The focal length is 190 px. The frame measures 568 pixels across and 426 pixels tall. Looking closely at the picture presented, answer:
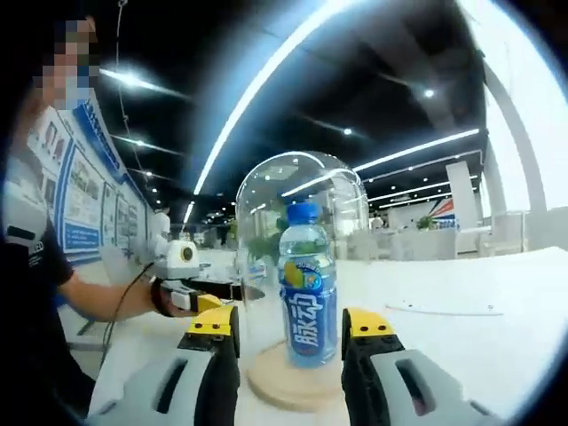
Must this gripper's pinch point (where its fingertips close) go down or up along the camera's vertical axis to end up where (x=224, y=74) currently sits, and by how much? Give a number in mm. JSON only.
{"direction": "up", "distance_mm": 1855}

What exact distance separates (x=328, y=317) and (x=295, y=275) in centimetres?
6.5

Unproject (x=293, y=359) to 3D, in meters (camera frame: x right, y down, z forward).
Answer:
(0.002, 0.187, 0.197)

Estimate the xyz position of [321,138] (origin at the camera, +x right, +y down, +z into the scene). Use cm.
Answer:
(56.4, -148.5, 327.5)

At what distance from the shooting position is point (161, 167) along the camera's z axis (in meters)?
3.546

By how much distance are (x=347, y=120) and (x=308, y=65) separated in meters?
1.272

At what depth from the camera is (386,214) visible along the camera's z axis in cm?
510.3

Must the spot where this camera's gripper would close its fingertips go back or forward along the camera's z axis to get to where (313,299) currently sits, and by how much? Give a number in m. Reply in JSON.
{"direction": "forward", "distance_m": 0.057}

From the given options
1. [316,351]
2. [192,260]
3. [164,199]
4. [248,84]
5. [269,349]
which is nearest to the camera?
[316,351]

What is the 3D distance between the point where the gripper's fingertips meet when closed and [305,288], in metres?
0.063

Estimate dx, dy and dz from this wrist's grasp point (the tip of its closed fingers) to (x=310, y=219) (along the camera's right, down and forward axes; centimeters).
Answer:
(1.0, -5.4, 8.6)

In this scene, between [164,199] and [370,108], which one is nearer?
[370,108]

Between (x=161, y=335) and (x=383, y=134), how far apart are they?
3840 millimetres

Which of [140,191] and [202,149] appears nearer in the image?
[202,149]

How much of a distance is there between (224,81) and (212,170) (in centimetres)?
251.6

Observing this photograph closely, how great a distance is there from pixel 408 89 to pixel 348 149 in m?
1.849

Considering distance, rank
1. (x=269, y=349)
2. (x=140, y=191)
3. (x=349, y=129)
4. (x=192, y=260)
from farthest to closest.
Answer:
(x=140, y=191), (x=349, y=129), (x=192, y=260), (x=269, y=349)

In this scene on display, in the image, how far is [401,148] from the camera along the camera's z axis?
334.6cm

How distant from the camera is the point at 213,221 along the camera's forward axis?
16.843 ft

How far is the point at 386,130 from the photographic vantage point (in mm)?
2870

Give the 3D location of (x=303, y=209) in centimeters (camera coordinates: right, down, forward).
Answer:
(1.4, -1.0, 21.2)

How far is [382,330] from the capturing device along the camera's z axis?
7.1 cm

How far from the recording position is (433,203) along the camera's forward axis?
4.335 metres

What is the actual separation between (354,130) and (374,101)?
75.4cm

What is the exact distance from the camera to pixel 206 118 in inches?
96.58

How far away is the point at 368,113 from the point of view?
2.533 metres

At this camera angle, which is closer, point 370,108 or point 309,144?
point 370,108
